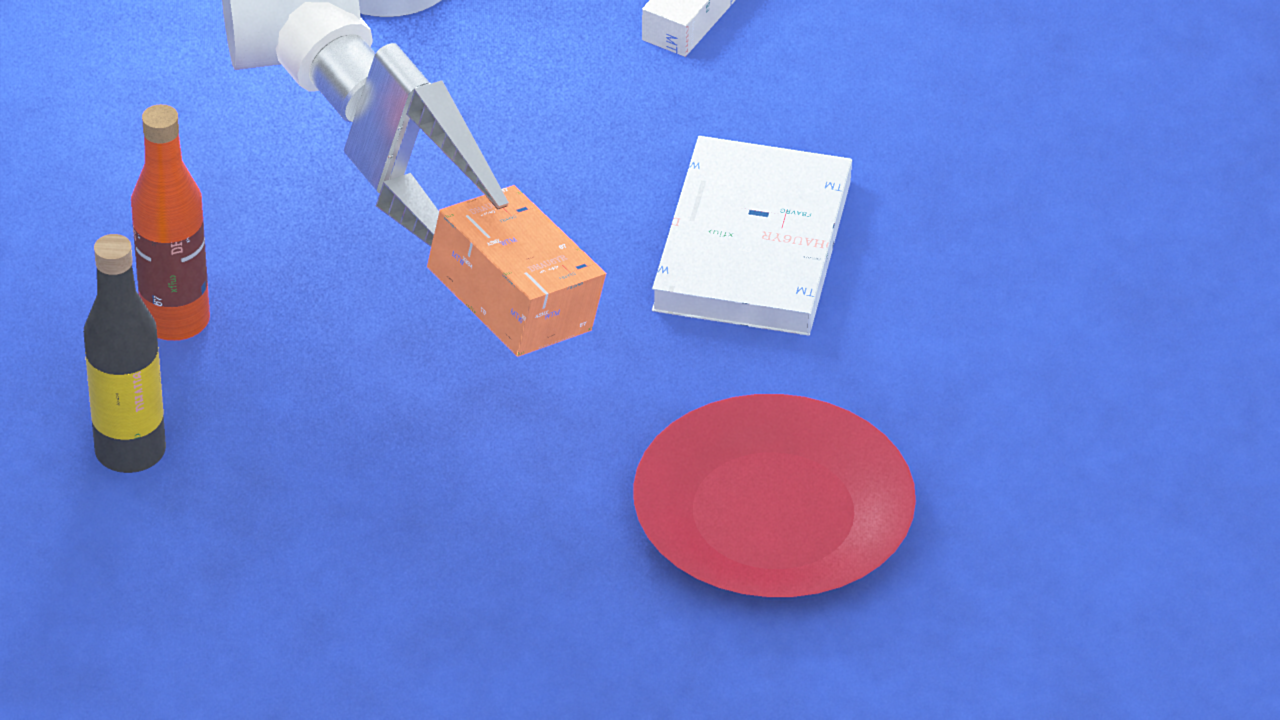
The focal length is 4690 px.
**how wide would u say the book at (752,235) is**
I'd estimate 0.14 m.

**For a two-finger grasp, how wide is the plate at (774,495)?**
That'd be about 0.23 m.

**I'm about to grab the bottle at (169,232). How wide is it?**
Maybe 0.06 m.

